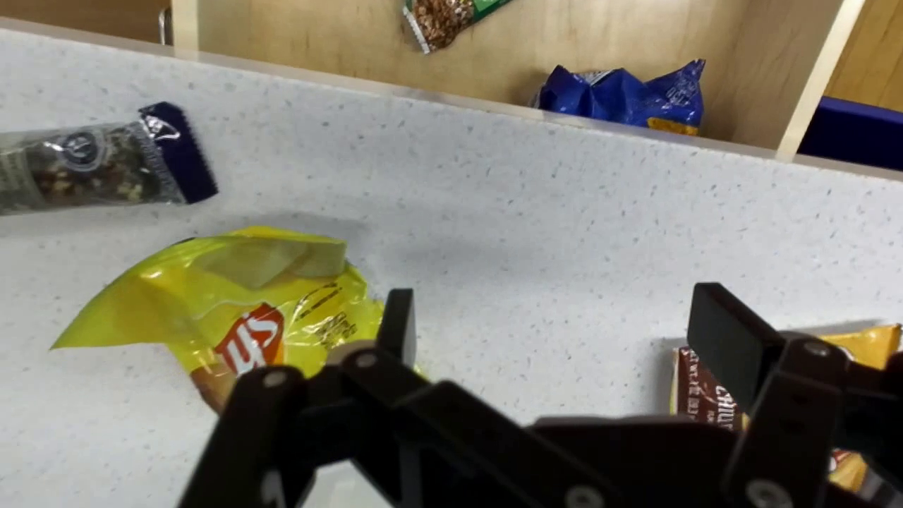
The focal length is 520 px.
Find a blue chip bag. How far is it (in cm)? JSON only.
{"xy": [607, 96], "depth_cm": 34.0}
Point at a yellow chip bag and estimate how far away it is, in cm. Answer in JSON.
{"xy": [245, 297], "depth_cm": 21.9}
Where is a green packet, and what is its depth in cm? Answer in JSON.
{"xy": [434, 25], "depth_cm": 35.0}
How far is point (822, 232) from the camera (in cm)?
27.4
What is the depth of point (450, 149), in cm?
24.4
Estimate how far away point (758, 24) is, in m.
0.36
